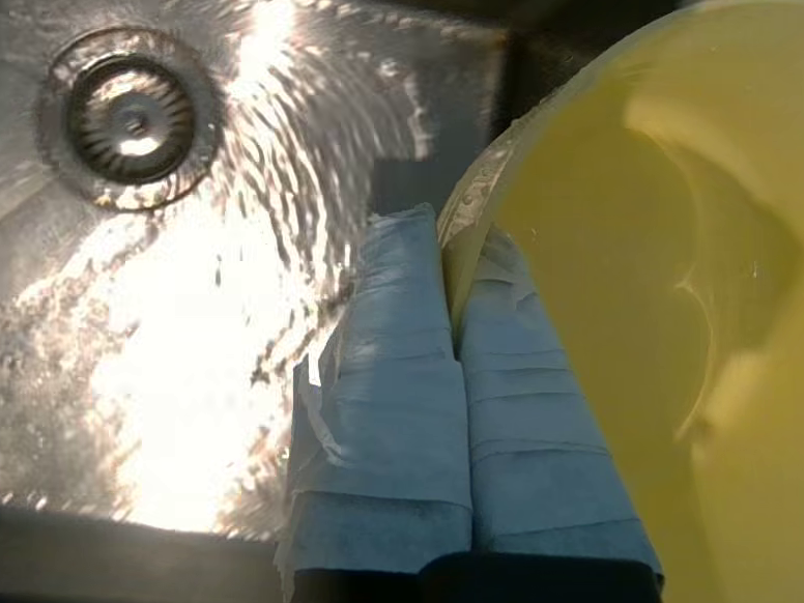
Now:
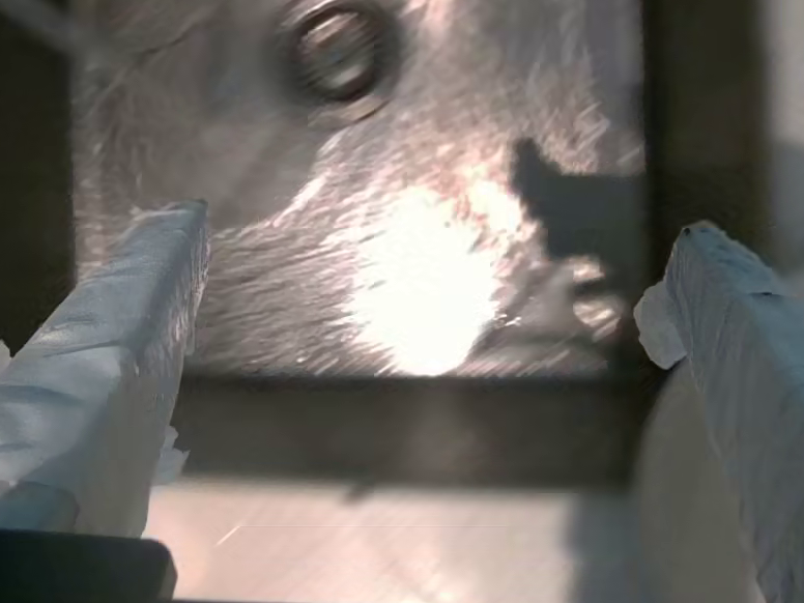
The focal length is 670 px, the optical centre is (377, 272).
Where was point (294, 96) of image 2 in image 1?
[62, 156]
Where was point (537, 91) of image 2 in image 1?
[356, 230]
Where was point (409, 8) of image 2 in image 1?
[233, 92]
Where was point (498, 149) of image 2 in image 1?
[301, 285]
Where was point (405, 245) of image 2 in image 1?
[169, 370]
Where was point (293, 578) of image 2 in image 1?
out of view
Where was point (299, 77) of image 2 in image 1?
[75, 133]
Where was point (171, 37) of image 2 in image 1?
out of view
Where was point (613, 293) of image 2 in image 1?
hidden
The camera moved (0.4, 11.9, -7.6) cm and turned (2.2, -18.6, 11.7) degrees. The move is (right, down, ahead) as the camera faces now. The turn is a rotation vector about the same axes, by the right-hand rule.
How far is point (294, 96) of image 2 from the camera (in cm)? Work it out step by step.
In image 1: (62, 156)
Lens distortion: small
Corrected for the turn = (62, 156) rotated by (-2.2, 18.6, -11.7) degrees = (287, 231)
Shift in y = 231 − 96 = 135 px
Pixels from centre = 231 − 272 = -41 px
Depth = (focal length × move down − pixels from centre × move ahead) / shift = (670 × 11.9 − (-41) × (-7.6)) / 135 = (7973 − 311.6) / 135 = 7661.4 / 135 = 56.8 cm
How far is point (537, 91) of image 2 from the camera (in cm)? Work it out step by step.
In image 1: (356, 230)
Lens distortion: small
Corrected for the turn = (356, 230) rotated by (-2.2, 18.6, -11.7) degrees = (572, 237)
Shift in y = 237 − 91 = 146 px
Pixels from centre = 237 − 272 = -35 px
Depth = (focal length × move down − pixels from centre × move ahead) / shift = (670 × 11.9 − (-35) × (-7.6)) / 146 = (7973 − 266) / 146 = 7707 / 146 = 52.8 cm
